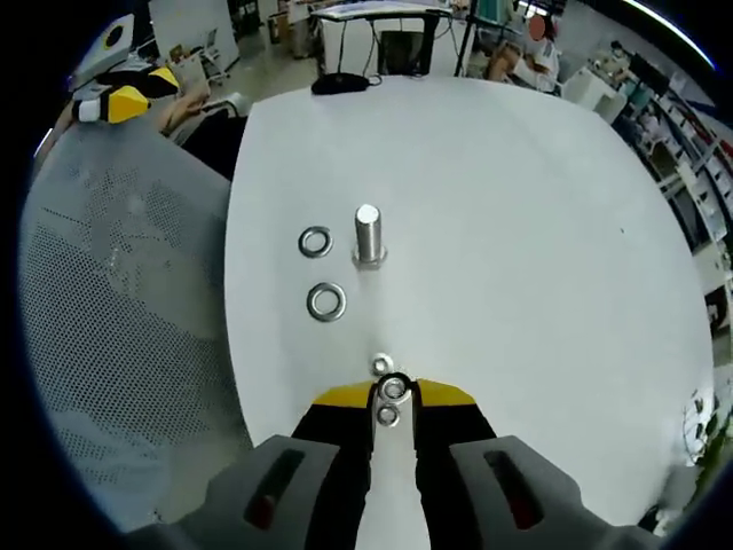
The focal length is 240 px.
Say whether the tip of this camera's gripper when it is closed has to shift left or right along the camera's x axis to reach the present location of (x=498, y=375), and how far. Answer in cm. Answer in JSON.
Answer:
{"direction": "right", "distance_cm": 9.5}

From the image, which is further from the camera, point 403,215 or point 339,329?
point 403,215

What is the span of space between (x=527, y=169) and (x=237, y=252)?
41.3 centimetres

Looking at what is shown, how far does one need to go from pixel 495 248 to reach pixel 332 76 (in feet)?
1.40

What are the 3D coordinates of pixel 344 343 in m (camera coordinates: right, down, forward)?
(-0.034, 0.058, 0.202)

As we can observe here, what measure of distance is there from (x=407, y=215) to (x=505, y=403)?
0.21 meters

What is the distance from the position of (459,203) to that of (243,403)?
1.020 feet

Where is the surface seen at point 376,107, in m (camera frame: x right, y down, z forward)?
(-0.013, -0.287, 0.342)

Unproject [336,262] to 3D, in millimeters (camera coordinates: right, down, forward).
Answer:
(-46, -12, 230)

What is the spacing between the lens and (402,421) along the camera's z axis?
0.18 m

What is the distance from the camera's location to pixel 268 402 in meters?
0.18

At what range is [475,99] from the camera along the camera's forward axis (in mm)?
382

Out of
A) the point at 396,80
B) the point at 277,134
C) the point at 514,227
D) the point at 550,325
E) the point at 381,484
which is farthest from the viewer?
the point at 396,80

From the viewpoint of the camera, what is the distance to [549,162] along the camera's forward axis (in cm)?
31.7

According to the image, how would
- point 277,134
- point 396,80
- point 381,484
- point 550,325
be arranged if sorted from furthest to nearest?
point 396,80, point 277,134, point 550,325, point 381,484

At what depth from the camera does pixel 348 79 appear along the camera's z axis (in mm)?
347

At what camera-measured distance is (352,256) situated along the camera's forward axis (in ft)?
0.77

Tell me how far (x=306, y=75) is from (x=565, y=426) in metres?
3.32

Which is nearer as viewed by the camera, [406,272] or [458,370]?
[458,370]

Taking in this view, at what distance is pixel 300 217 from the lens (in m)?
0.25

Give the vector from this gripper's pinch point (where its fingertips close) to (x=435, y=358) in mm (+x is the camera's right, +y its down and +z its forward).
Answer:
(34, 16, 72)

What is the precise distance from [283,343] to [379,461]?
13.5cm

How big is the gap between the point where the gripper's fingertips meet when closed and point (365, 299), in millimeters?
100

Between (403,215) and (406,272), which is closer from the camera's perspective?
(406,272)

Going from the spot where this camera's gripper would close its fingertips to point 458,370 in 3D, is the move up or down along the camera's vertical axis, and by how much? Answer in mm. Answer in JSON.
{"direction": "down", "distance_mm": 28}

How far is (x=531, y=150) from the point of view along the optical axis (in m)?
0.32

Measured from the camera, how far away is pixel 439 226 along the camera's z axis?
25.0 cm
